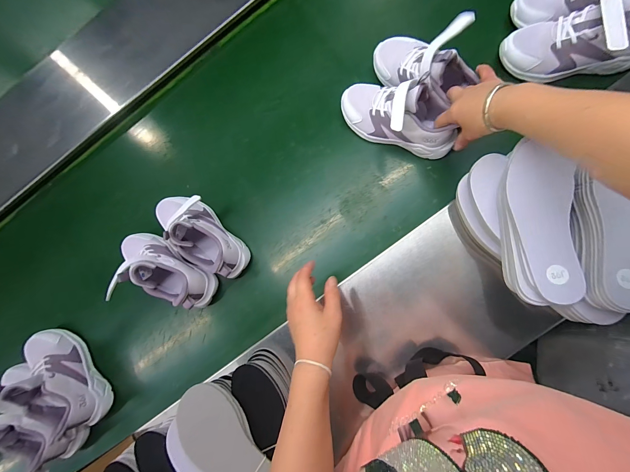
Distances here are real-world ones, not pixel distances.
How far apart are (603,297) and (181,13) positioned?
0.904 metres

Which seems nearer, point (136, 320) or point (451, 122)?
point (451, 122)

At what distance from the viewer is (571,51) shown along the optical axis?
0.428m

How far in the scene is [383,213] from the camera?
488 mm

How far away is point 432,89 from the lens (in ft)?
1.376

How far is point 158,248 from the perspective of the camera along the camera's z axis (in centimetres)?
50.0

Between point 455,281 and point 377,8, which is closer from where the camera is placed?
point 455,281

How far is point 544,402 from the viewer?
0.634 feet

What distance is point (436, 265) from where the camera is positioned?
17.18 inches

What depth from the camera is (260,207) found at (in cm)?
52.3

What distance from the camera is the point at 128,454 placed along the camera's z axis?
1.362 feet

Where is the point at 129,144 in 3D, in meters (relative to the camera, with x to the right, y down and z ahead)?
(-0.403, -0.198, 0.586)

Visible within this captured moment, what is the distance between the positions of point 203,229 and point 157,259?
9.8 centimetres

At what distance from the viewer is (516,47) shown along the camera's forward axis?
45.1 cm

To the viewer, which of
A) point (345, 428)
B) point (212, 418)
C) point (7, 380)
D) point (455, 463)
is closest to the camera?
point (455, 463)

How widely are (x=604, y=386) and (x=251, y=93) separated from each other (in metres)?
1.351

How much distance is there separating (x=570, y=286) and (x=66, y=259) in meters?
0.876

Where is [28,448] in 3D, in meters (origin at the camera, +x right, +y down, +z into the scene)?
(-0.537, 0.399, 0.506)

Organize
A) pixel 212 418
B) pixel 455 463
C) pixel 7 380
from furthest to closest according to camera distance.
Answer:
1. pixel 7 380
2. pixel 212 418
3. pixel 455 463

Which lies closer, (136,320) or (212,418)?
(212,418)

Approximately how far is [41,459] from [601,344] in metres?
1.474

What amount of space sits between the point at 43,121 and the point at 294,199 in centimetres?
60.9

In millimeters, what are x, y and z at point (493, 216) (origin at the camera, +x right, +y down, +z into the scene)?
(244, -27, 369)
